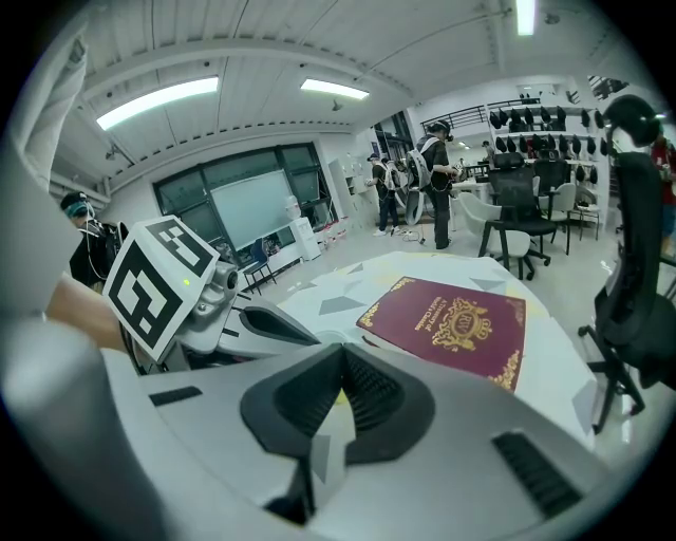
The nearer to the camera, of point (x=458, y=263) and point (x=212, y=217), is point (x=458, y=263).
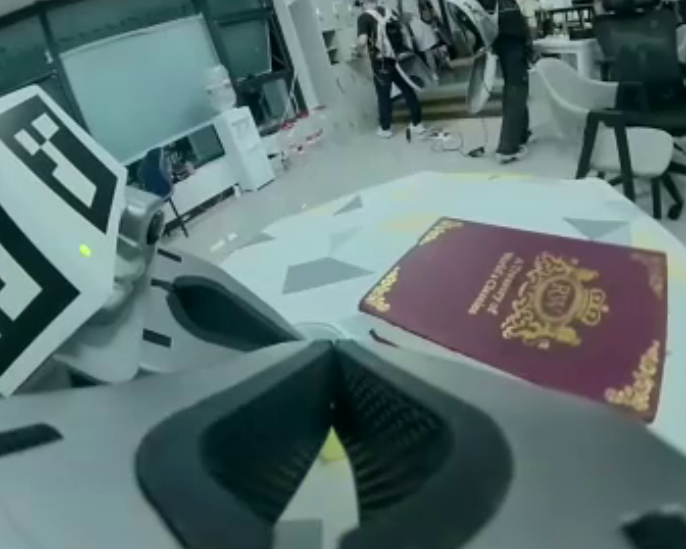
The nearer to the camera, of point (x=348, y=247) and point (x=194, y=141), is point (x=348, y=247).
